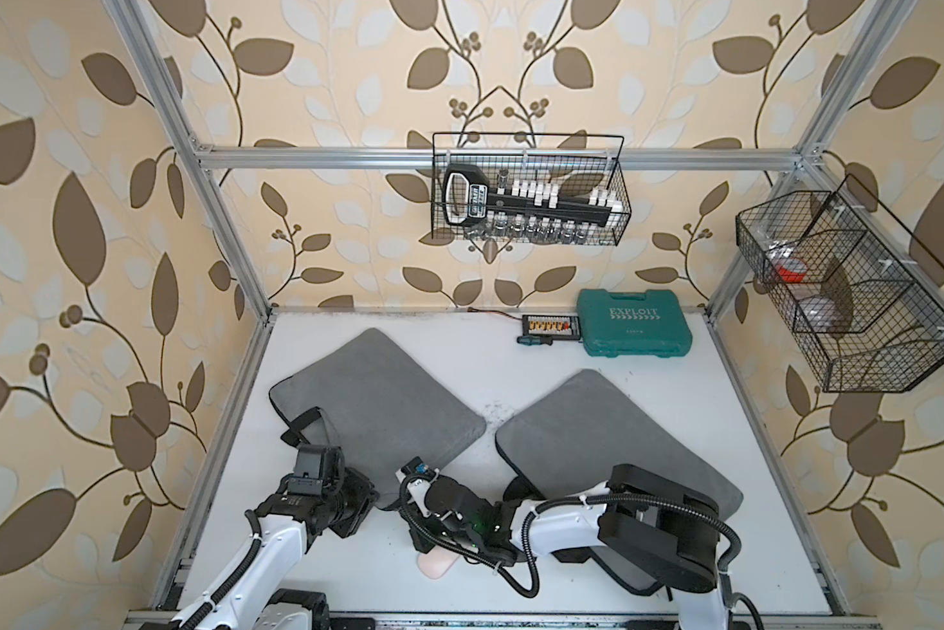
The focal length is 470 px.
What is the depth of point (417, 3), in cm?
75.7
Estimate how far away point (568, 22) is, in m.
0.778
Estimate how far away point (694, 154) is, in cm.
93.0
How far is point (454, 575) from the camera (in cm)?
82.8
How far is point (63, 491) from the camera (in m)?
0.658
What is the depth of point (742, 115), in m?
0.884
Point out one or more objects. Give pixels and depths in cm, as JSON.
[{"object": "black socket holder rail", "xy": [467, 200], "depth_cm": 86.8}, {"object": "green plastic tool case", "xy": [653, 324], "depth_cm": 114.3}, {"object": "black screwdriver bit set", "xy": [537, 329], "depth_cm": 117.3}, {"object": "red item in basket", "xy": [790, 269], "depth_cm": 82.3}]
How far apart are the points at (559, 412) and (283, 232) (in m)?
0.747
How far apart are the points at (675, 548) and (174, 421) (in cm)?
88.4
